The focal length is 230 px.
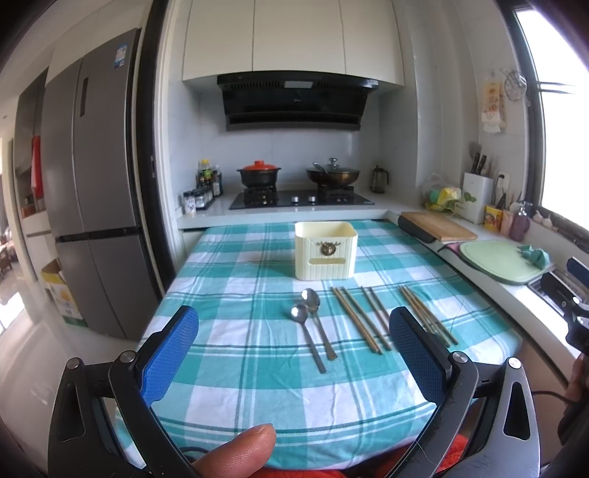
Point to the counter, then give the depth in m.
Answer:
(408, 216), 0.905 m

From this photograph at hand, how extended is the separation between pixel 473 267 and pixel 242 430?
68.0 centimetres

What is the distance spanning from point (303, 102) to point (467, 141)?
3.245ft

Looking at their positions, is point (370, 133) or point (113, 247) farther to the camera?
point (370, 133)

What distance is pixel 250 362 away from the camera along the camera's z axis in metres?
0.35

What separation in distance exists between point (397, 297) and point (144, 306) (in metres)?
1.25

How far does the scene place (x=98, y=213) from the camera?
84.4 centimetres

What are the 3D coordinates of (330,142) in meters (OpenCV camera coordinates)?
(0.266, -0.703, 1.452)

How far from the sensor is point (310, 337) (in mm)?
415

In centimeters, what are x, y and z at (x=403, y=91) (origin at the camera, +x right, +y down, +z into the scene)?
(67.2, -91.7, 102.6)

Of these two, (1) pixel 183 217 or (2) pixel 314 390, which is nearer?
(2) pixel 314 390

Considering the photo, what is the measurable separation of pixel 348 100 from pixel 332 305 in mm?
1270

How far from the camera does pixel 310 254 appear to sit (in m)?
0.58

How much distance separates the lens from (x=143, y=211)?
0.87 m

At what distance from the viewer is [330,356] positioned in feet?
1.20

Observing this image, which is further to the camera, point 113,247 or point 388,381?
point 113,247

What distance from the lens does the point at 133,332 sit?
3.716 ft

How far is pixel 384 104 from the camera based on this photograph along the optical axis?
1276mm
